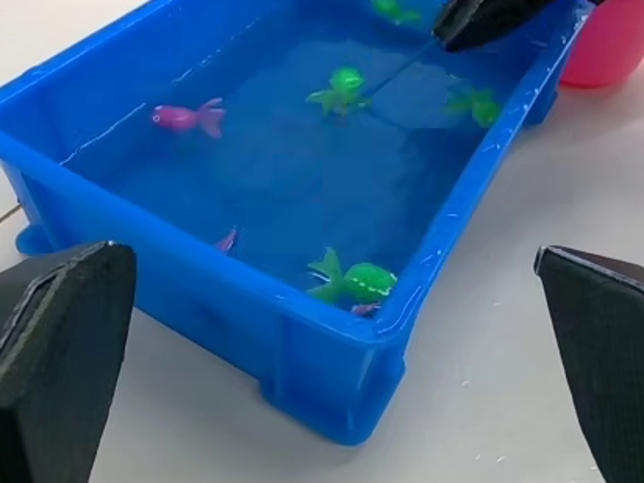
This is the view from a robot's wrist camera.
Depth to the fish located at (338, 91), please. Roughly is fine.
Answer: It's 14 inches away.
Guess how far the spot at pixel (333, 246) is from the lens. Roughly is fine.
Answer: The spot at pixel (333, 246) sits about 11 inches away.
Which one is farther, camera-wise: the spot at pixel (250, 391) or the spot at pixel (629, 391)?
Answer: The spot at pixel (250, 391).
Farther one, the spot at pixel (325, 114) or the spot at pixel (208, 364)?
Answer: The spot at pixel (325, 114), it's more distant.
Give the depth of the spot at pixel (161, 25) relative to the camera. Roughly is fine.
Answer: That's 12 inches.
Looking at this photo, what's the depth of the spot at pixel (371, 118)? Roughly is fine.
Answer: Estimated at 13 inches.
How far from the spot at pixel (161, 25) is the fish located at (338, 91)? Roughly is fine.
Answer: approx 4 inches
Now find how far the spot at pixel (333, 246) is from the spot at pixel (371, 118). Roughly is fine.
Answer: Roughly 4 inches.
